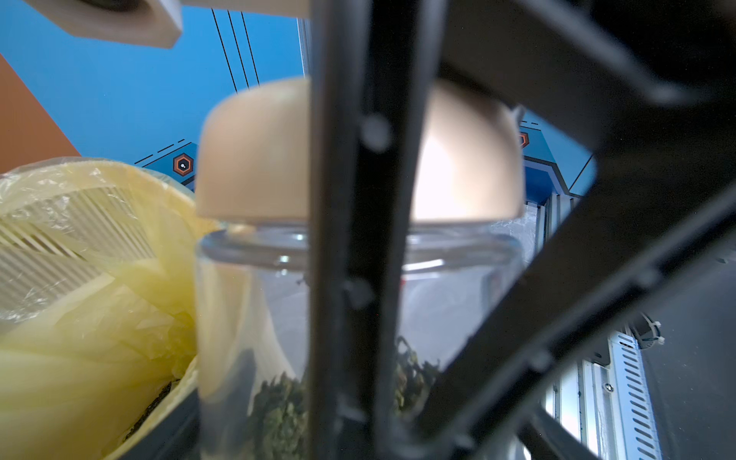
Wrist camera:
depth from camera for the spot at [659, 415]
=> That's 34.1 centimetres.
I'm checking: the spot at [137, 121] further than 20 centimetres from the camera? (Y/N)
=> Y
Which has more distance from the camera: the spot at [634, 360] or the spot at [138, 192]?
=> The spot at [634, 360], by depth.
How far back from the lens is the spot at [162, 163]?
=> That's 51.9 centimetres.
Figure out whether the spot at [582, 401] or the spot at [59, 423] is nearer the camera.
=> The spot at [59, 423] is nearer the lens.
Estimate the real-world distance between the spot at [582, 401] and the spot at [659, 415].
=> Just about 9.3 centimetres.
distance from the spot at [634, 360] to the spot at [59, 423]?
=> About 71.4 centimetres.
